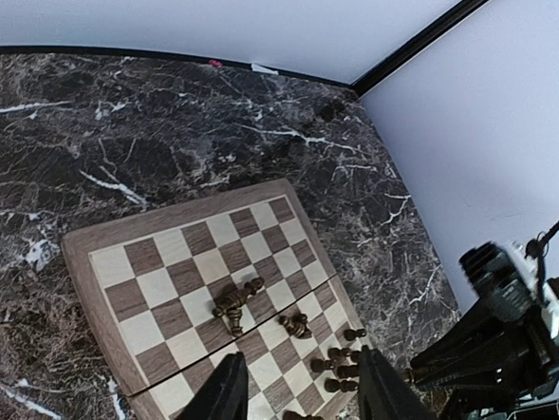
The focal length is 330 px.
Prompt: How far is the tiny dark brown chessman located at [319, 365] from the end effector fingertips, in mm? Leave out the unit.
Response: 266

Prompt: How much more forward travel do the fingers need to be level with the small pawn located at [351, 334], in mm? Leave out the unit.
Response: 205

Prompt: Sideways move to line up with the small pawn located at [351, 334], please. (Unit: mm) Leave out the unit. Count right as positive.
Response: +65

